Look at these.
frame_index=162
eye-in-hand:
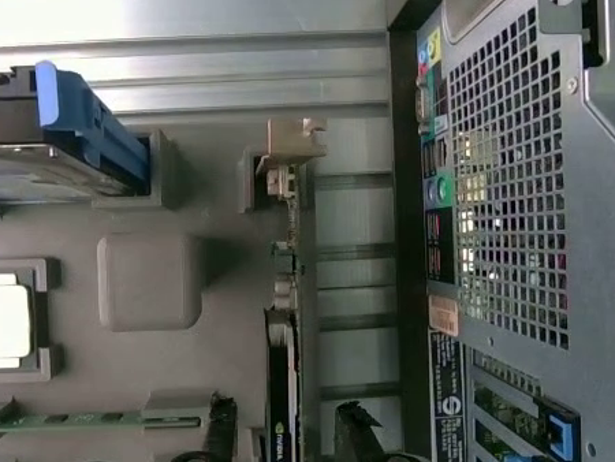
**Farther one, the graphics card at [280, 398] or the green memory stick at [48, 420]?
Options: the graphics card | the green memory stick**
the green memory stick

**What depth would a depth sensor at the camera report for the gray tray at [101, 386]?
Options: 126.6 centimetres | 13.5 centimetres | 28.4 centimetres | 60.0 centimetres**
28.4 centimetres

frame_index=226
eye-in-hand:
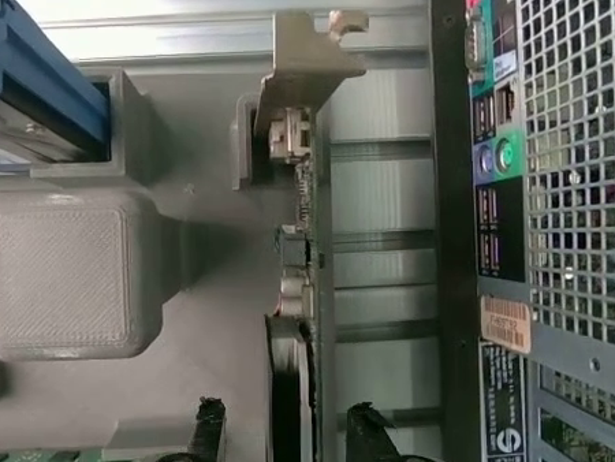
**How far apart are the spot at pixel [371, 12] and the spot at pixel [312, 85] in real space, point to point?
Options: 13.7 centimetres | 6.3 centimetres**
13.7 centimetres

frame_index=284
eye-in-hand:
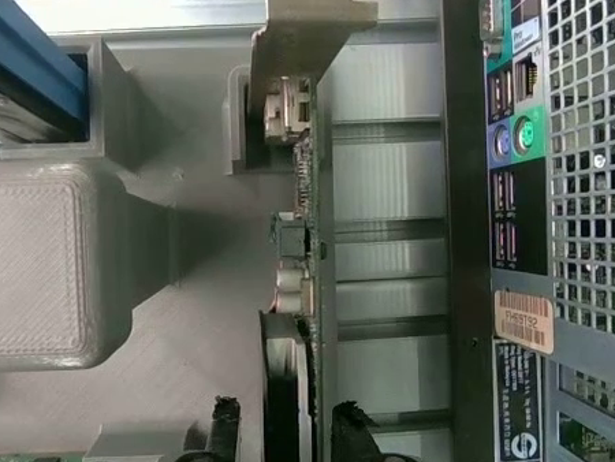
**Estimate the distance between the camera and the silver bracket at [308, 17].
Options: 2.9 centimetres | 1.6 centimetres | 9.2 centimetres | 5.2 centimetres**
9.2 centimetres

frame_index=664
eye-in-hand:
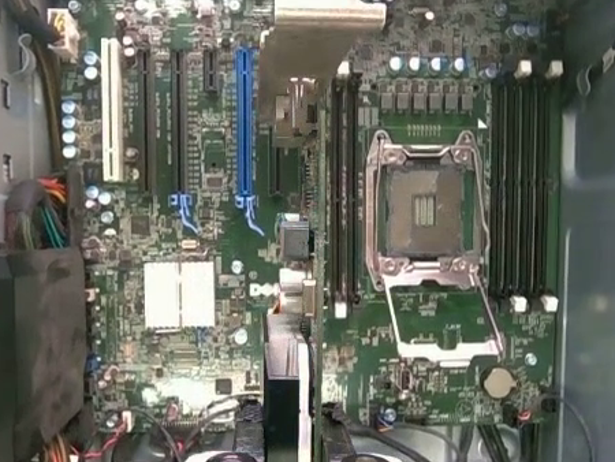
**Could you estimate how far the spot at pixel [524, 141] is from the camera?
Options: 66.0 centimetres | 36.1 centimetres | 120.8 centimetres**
36.1 centimetres

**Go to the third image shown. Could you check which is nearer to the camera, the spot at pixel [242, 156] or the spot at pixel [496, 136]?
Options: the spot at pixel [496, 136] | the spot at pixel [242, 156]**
the spot at pixel [242, 156]

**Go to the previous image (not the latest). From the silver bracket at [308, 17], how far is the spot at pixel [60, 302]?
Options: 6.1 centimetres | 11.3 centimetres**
6.1 centimetres

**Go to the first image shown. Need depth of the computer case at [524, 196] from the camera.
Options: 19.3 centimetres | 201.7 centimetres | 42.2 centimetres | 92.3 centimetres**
19.3 centimetres

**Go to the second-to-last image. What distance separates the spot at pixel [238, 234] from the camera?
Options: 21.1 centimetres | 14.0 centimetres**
21.1 centimetres

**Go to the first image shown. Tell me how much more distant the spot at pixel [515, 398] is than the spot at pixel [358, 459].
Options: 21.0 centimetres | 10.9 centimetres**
10.9 centimetres

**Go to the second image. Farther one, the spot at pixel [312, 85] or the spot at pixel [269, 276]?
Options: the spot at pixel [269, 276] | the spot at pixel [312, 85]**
the spot at pixel [269, 276]

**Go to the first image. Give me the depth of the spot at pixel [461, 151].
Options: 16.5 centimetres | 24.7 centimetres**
24.7 centimetres

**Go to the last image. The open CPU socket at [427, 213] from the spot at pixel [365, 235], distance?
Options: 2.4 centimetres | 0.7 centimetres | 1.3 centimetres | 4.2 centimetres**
4.2 centimetres

